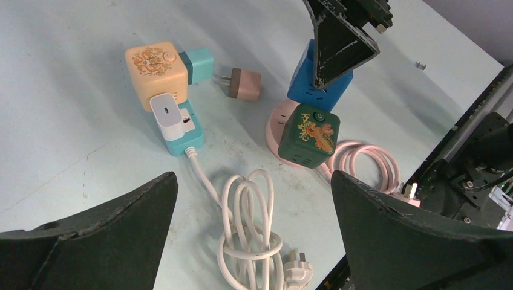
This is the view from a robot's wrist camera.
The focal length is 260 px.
**Question:** which way does the white plug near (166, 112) need to move to get to the blue cube socket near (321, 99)? left or right?
**Answer:** right

**Question:** Does a forward translation of 30 cm carry the gripper's fingertips past the point level with the white plug? (Y/N)
**Answer:** Y.

